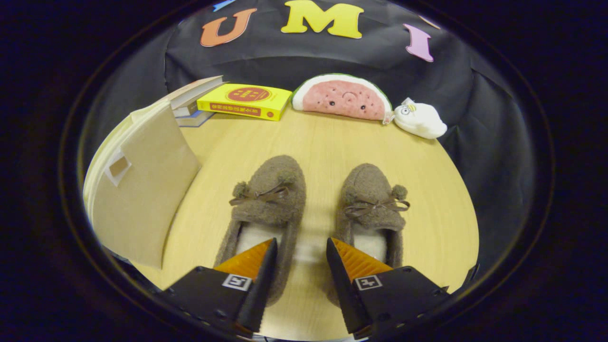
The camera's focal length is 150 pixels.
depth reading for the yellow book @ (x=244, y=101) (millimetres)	345
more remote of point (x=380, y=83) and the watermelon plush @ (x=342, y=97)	point (x=380, y=83)
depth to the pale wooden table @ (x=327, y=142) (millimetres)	328
